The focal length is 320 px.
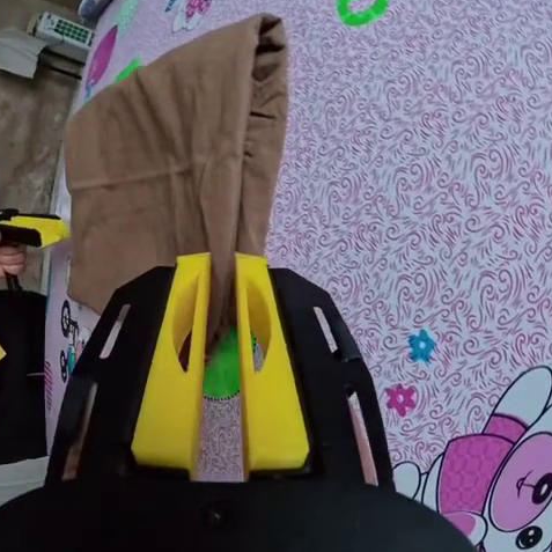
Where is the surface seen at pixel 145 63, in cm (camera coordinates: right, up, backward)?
(-14.2, 24.7, -30.4)

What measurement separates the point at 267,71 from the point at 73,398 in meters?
0.200

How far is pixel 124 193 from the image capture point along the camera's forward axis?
0.240 metres

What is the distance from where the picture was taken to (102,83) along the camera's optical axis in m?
0.379

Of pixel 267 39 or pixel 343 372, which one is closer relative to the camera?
pixel 343 372

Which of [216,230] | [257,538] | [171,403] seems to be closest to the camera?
[257,538]

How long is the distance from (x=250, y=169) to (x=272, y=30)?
9.9cm

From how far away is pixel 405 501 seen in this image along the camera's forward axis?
0.164 feet

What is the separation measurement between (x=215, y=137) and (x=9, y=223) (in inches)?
13.79

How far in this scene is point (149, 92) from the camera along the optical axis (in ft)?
0.646

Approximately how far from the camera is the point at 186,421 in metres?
0.065

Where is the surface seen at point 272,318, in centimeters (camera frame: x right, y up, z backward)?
(-0.1, -1.2, -9.2)

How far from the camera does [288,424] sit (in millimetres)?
68

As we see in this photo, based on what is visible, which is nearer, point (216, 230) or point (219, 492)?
point (219, 492)

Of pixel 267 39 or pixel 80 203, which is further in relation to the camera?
pixel 80 203

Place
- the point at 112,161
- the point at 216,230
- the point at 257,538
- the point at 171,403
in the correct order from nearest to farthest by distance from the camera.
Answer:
the point at 257,538 → the point at 171,403 → the point at 216,230 → the point at 112,161

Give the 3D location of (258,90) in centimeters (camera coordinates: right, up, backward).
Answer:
(-0.7, 11.2, -17.8)

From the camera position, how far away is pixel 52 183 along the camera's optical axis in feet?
5.614

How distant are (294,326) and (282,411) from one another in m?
0.025

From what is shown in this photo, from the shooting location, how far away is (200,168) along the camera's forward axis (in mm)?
176

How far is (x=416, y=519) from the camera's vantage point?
47 millimetres

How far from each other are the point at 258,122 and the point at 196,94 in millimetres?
43

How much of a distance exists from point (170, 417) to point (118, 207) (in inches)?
8.99
